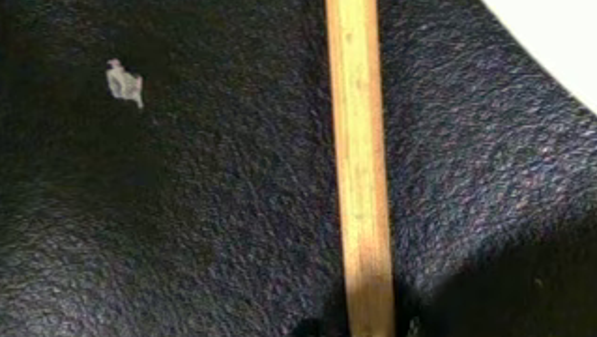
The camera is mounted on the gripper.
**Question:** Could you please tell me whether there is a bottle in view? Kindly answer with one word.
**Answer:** No

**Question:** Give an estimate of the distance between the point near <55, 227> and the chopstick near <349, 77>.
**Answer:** Roughly 5.3 cm in a straight line.

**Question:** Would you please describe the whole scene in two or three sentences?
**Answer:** A long, straight, light-brown stick that looks wooden runs from the top of the photo to the bottom, in front of a dark, textured surface resembling leather. A small, irregular pale mark is on the dark surface at the upper left. A plain white area fills the upper right corner.

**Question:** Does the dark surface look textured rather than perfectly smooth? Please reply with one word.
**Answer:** Yes

